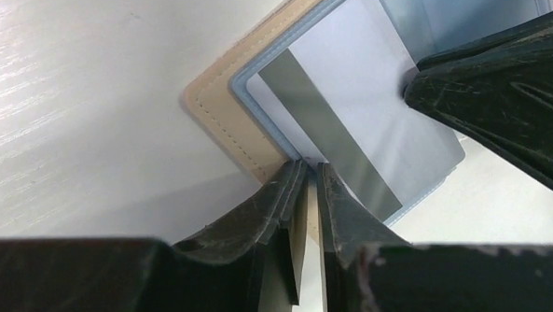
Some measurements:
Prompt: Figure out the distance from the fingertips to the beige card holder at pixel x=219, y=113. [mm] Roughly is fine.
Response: 40 mm, roughly.

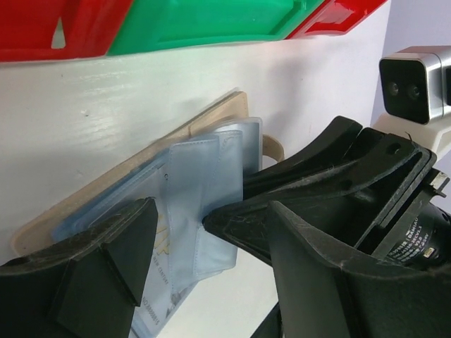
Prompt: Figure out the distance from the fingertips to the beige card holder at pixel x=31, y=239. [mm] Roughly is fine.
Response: 76 mm, roughly.

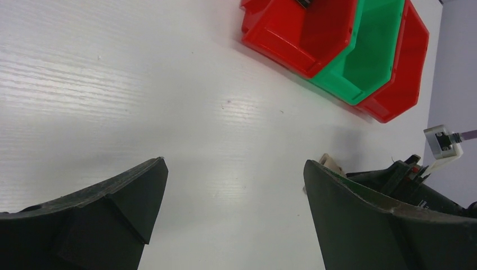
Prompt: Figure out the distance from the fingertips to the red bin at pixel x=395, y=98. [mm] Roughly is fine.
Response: 439 mm, roughly.

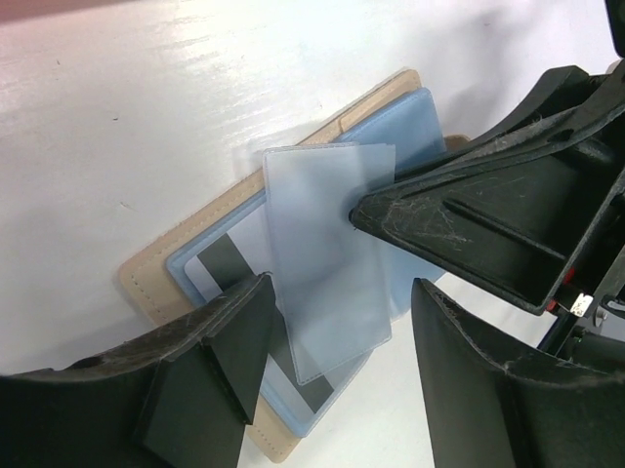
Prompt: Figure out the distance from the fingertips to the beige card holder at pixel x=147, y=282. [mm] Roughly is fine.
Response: 63 mm, roughly.

